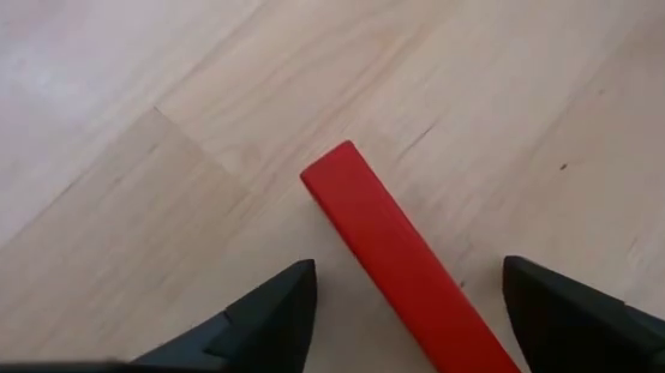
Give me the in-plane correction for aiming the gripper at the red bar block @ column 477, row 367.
Right by 1.2 cm, then down by 0.6 cm.
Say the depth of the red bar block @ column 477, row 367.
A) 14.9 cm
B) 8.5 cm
B
